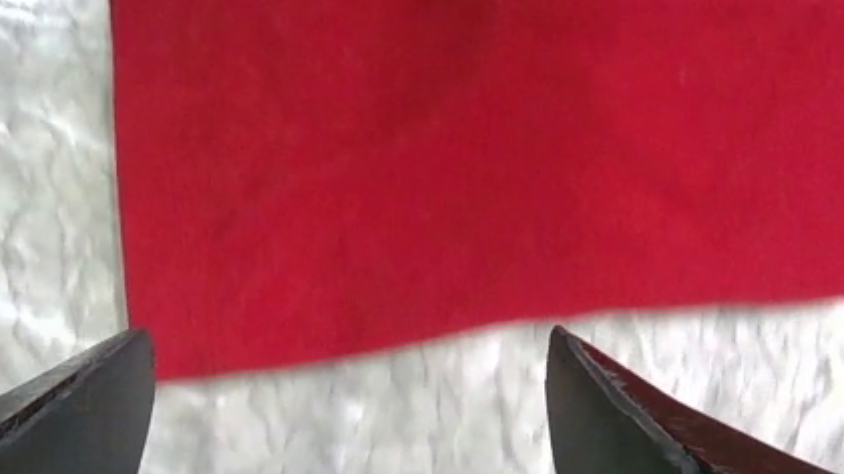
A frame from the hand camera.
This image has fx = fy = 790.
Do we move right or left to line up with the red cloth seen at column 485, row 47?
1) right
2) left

1)

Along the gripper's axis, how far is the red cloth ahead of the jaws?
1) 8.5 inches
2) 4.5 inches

2)

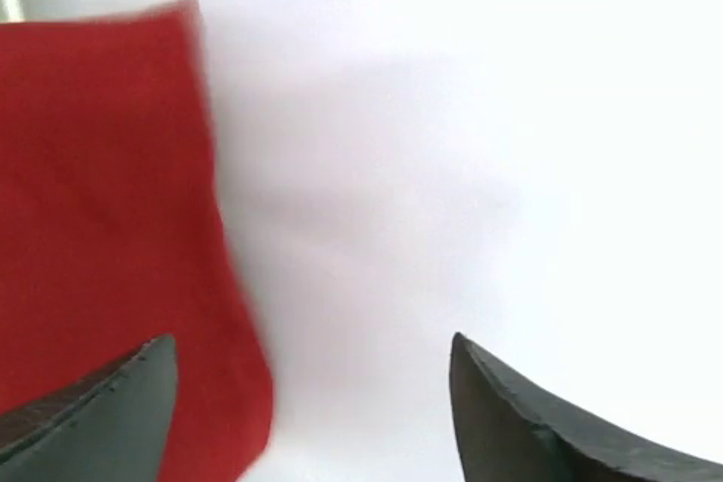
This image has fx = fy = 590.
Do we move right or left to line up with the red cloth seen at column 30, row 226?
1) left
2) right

1)

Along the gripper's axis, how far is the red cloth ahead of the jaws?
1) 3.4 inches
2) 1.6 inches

1)

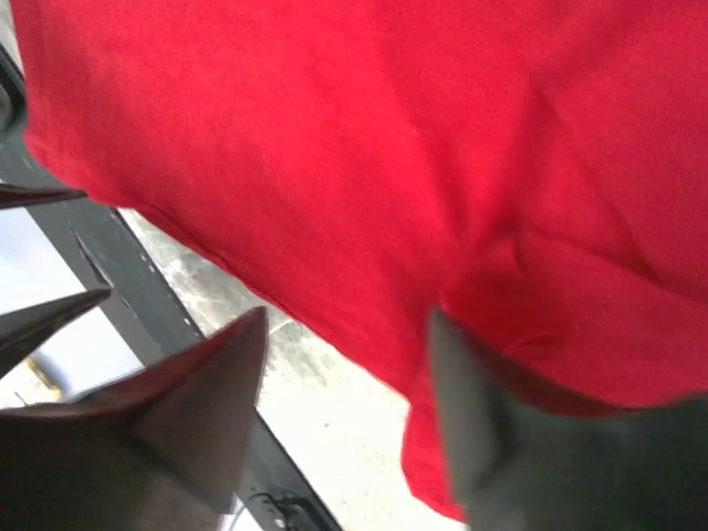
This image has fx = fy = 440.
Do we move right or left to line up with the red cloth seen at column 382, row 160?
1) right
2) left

1)

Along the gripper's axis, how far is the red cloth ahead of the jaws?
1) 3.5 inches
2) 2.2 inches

1)

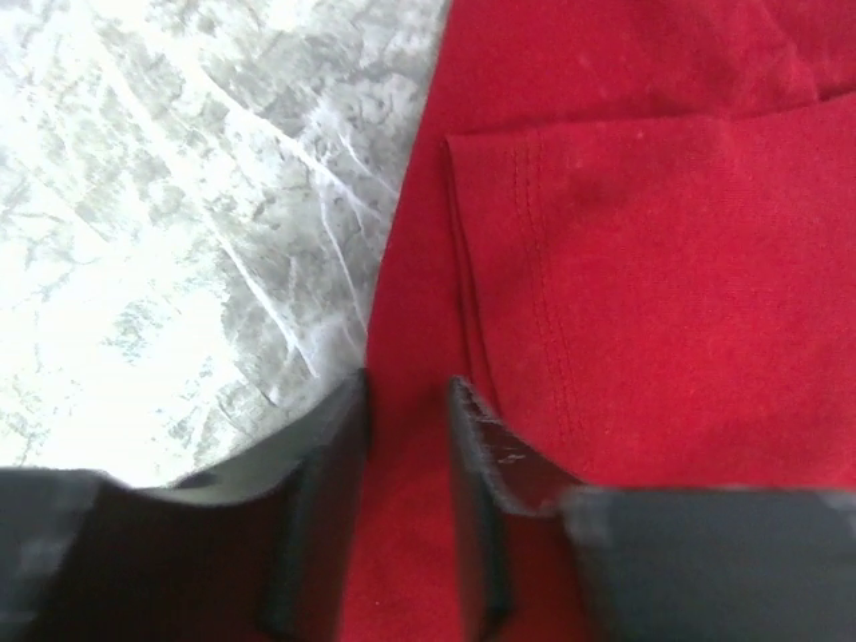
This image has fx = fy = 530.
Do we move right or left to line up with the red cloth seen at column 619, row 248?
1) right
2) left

1)

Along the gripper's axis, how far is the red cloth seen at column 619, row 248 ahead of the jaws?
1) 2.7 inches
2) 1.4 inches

2)

